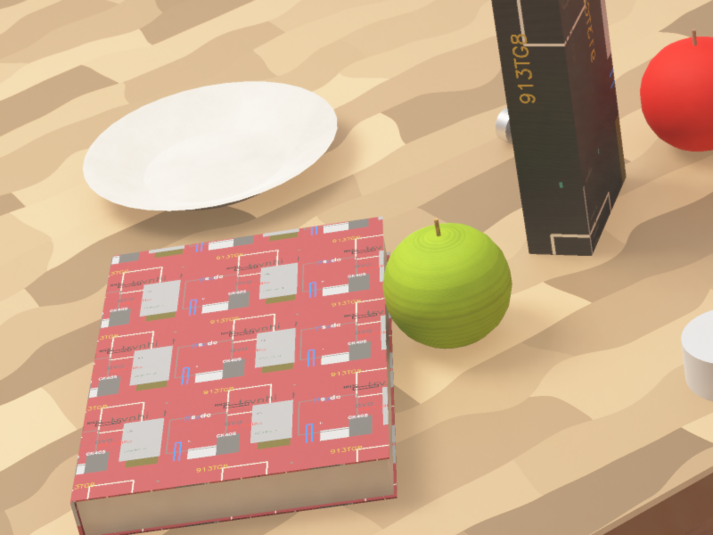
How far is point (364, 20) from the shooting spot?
1.62 meters

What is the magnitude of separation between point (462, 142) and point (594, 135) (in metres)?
0.16

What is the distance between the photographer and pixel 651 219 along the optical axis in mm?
1321

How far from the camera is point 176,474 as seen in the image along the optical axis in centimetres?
113.9

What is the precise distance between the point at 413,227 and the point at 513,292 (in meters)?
0.10

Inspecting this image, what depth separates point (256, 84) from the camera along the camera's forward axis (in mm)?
1514

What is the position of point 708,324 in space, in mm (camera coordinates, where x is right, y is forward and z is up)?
(184, 1176, -30)

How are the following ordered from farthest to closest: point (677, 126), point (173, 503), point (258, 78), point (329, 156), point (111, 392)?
1. point (258, 78)
2. point (329, 156)
3. point (677, 126)
4. point (111, 392)
5. point (173, 503)

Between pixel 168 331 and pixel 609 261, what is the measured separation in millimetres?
255

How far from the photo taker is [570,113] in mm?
1249

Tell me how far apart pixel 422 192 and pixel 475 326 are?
0.654ft

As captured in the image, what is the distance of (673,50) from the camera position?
1.36 m

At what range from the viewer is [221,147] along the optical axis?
1480 millimetres

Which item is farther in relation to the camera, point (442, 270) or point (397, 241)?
point (397, 241)

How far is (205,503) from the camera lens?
1139 millimetres

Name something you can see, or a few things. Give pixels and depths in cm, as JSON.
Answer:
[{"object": "book", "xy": [240, 382], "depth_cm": 120.0}]

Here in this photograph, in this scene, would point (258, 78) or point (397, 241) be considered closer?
point (397, 241)

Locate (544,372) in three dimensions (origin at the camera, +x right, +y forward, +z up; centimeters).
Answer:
(10.1, 120.7, -5.6)
